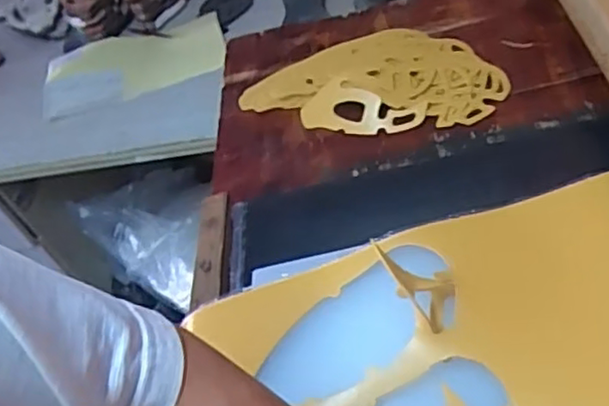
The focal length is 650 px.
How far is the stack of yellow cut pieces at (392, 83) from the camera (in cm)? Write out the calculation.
Edge pixels: (239, 103), (507, 74)
True size: about 37.7 cm
Size in pixels = sqrt((507 - 239)^2 + (103 - 74)^2) = 270 px
Depth = focal length * true size / size in pixels = 650 * 37.7 / 270 = 90.8 cm
